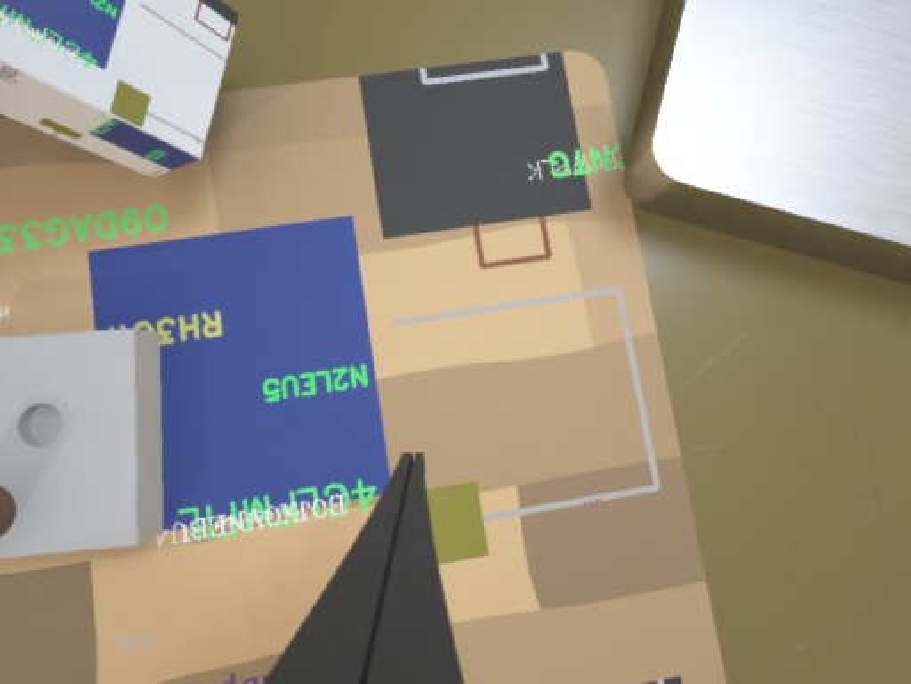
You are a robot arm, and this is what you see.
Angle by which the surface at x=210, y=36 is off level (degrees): 48
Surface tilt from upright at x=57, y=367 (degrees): 90
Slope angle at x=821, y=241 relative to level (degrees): 90
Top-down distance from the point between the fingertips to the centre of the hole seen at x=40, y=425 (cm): 13
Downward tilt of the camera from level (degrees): 84
